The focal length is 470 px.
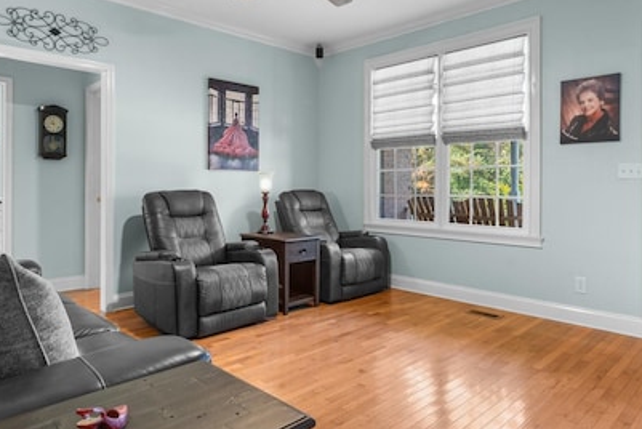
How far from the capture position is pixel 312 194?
5152 millimetres

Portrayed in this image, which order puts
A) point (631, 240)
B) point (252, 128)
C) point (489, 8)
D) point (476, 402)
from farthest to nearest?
point (252, 128), point (489, 8), point (631, 240), point (476, 402)

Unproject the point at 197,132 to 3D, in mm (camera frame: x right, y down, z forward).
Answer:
(-1221, -823, 4544)

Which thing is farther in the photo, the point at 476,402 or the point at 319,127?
the point at 319,127

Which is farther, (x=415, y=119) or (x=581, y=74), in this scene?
(x=415, y=119)

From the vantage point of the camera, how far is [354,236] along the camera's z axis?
4.98 m

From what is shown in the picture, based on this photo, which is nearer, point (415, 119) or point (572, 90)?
point (572, 90)

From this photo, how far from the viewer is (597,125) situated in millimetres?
3586

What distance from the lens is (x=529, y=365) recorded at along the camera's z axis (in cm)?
299

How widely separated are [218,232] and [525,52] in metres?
3.14

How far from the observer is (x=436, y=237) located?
4671 mm

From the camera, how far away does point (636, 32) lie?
3372mm

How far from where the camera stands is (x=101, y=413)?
100 centimetres

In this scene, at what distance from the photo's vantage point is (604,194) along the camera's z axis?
3.62m

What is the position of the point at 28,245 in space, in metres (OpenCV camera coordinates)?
(-2.98, 0.31, 4.72)

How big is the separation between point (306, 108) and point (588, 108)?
2997mm

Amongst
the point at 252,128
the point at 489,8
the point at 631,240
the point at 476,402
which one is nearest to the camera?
the point at 476,402

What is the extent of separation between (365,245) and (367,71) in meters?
1.95

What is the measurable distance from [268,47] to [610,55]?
3272 mm

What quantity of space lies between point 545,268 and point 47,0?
4574 millimetres

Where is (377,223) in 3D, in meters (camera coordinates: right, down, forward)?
(0.61, 0.08, 5.20)

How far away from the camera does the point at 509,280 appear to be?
4.18 m

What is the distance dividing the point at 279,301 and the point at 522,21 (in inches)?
128
